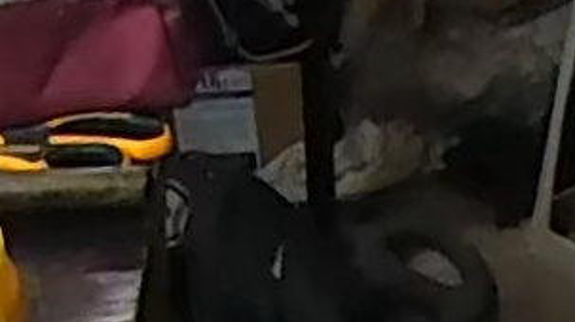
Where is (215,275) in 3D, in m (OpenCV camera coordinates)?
(-0.090, 0.143, 1.527)

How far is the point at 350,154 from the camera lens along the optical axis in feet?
6.859

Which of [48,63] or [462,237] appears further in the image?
[462,237]

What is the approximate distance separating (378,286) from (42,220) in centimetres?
120.4

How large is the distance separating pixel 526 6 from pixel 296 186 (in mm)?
485

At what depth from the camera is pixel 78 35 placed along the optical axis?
0.714 m

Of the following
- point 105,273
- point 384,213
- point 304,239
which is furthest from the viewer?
point 384,213

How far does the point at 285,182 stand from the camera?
6.754ft

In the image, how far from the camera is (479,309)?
5.767 feet

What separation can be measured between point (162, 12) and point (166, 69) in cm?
3.6

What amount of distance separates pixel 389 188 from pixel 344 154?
9.6 cm

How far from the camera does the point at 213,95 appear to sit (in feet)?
6.896

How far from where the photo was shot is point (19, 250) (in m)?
0.598

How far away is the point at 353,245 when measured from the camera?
75.03 inches

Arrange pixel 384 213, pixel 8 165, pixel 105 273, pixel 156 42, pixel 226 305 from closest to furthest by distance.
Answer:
pixel 105 273 → pixel 8 165 → pixel 156 42 → pixel 226 305 → pixel 384 213

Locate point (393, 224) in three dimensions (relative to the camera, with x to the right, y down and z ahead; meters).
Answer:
(0.175, 0.105, 2.025)

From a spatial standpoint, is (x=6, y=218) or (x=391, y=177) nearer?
(x=6, y=218)

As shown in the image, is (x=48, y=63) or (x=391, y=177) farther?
(x=391, y=177)

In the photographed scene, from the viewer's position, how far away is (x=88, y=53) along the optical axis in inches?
28.39

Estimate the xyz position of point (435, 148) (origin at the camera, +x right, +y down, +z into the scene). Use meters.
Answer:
(0.256, -0.021, 2.135)

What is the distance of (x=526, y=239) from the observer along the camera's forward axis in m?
1.917

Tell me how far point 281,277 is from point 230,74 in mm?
527

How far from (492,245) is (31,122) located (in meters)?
1.323
